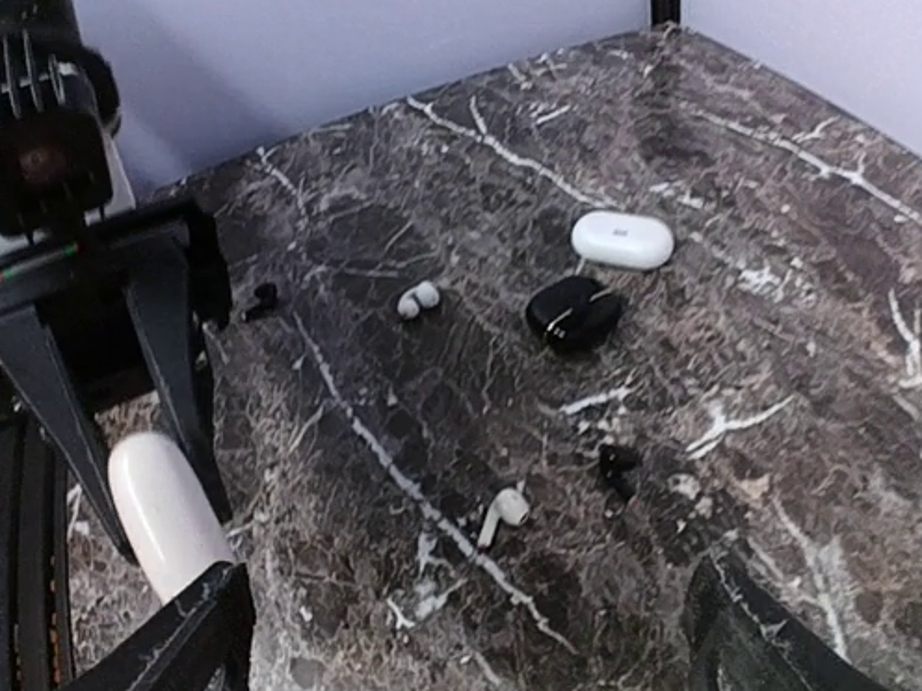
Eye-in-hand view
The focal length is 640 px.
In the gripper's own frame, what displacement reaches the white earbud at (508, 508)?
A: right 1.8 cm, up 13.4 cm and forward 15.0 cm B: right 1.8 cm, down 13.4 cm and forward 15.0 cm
B
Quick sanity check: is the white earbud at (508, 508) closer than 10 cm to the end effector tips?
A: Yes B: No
B
